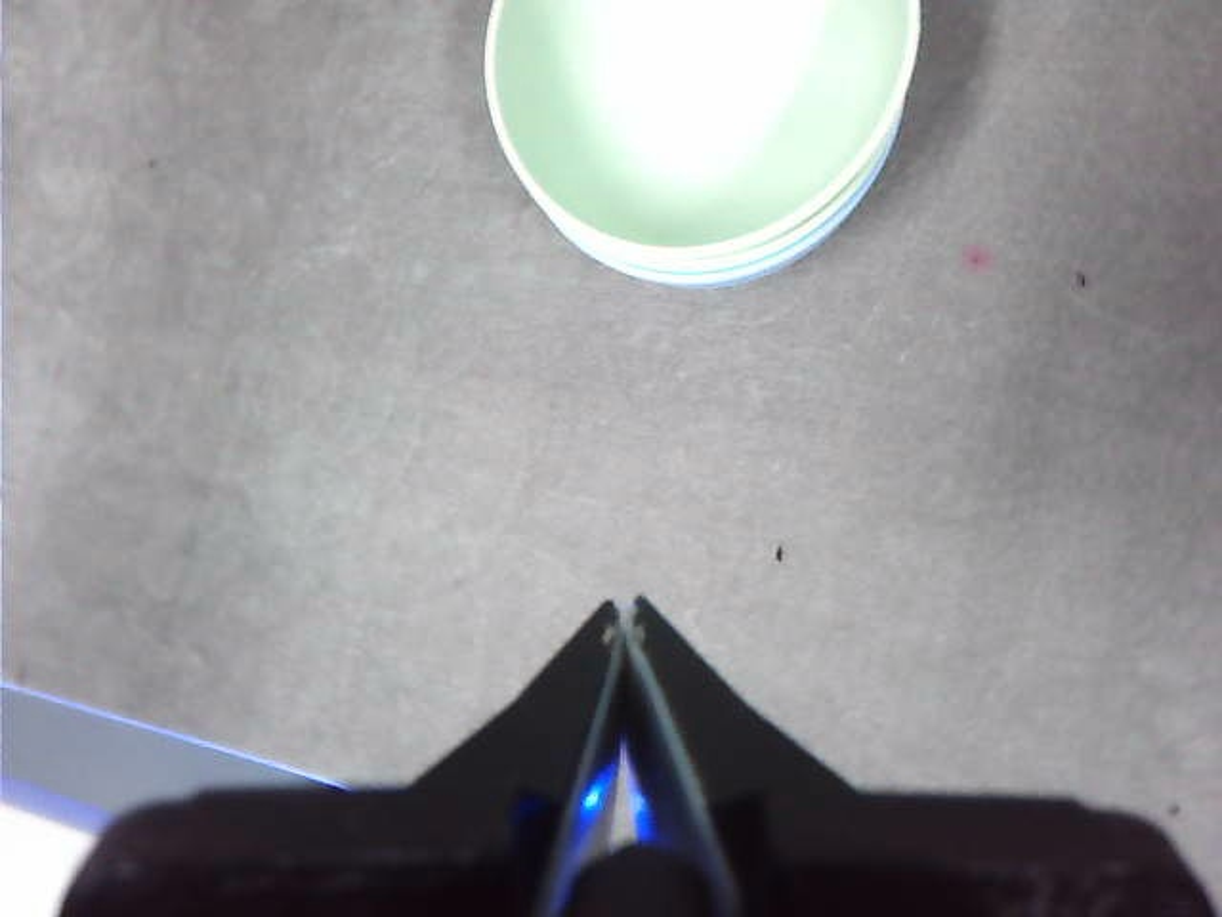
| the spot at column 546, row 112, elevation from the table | 4.7 cm |
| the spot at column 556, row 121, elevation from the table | 4.1 cm |
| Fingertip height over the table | 20.7 cm |
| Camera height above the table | 33.9 cm |
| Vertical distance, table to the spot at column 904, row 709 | 0.0 cm |
